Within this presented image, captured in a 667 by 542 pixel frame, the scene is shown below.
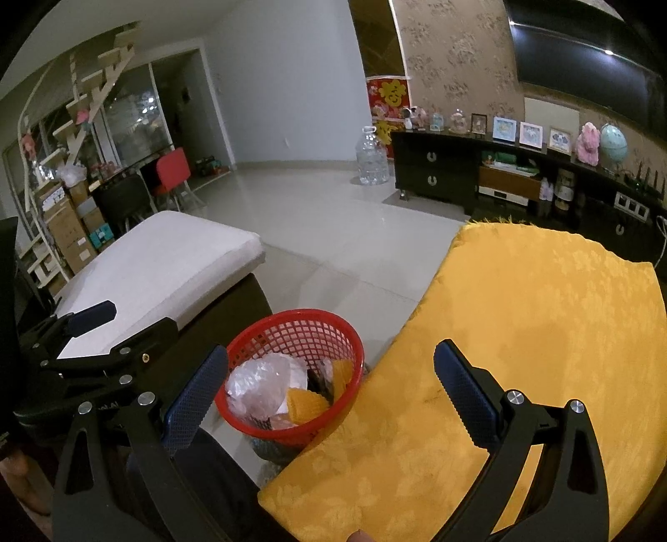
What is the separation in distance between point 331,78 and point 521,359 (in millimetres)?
2257

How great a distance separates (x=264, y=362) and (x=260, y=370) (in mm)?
14

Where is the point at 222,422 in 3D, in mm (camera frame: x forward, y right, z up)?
(627, -326, -443)

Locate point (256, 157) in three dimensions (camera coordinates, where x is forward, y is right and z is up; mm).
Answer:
(3004, -972, 1507)

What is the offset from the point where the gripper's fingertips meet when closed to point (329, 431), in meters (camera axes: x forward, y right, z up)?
(0.116, -0.004, -0.136)

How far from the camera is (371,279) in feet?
3.37

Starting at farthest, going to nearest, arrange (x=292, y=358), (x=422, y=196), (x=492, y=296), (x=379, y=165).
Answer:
(x=379, y=165)
(x=422, y=196)
(x=292, y=358)
(x=492, y=296)

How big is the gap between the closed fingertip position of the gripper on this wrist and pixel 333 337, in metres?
0.26

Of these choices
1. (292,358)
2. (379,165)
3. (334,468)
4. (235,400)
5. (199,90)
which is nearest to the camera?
(334,468)

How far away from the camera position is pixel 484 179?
3.696ft

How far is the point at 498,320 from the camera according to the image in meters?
0.31

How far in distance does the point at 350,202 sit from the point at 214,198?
163.0cm

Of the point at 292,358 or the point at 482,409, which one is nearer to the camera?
the point at 482,409

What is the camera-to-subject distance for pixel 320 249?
1.26 m

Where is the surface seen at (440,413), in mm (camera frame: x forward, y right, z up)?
(236, 119, -154)

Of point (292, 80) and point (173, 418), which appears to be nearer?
point (173, 418)

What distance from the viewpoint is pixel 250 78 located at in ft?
7.08

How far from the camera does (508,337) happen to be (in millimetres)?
284

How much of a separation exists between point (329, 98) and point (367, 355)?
206.1 centimetres

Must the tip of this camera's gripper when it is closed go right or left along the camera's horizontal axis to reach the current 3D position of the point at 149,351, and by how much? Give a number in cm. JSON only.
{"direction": "left", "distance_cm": 10.3}

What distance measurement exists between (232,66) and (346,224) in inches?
104.79

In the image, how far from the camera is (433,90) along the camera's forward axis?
1.29 metres

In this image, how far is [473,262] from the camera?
41.3cm

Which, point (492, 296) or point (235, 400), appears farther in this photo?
point (492, 296)

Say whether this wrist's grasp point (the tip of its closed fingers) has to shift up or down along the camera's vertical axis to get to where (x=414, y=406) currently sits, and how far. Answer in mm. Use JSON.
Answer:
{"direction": "down", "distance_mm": 112}

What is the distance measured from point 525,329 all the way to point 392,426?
0.23 metres

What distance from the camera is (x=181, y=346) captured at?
52.5 centimetres
